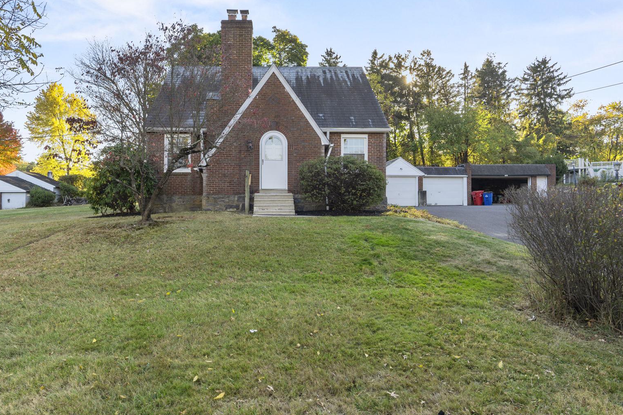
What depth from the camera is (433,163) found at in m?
44.5

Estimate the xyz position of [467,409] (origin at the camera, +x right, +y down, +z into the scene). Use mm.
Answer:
(1218, 1604, 3159)

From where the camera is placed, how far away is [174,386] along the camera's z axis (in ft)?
10.6

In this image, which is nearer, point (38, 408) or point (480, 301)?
point (38, 408)

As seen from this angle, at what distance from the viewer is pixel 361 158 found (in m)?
15.6

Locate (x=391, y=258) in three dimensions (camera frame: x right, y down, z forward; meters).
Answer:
(1.53, 0.99, 7.51)

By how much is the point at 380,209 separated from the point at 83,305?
37.6 ft

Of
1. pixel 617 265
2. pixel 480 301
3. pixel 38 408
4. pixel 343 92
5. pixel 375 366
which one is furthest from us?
pixel 343 92

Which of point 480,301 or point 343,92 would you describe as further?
point 343,92

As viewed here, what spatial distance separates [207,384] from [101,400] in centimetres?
88

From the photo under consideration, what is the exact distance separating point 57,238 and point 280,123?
8.67 meters

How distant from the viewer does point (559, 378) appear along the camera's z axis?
12.0 feet

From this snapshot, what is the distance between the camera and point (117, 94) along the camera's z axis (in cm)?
876

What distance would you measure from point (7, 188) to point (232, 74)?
33817mm

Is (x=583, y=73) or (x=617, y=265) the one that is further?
(x=583, y=73)

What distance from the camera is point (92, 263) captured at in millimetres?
6998

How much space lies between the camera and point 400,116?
4527 cm

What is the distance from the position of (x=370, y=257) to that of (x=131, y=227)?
6.31 metres

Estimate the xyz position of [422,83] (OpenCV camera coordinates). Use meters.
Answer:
(12.98, -14.95, 45.41)

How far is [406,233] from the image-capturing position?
30.5 feet

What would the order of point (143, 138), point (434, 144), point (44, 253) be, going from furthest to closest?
point (434, 144)
point (143, 138)
point (44, 253)

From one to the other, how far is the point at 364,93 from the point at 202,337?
50.4 feet

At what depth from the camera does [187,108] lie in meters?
9.38
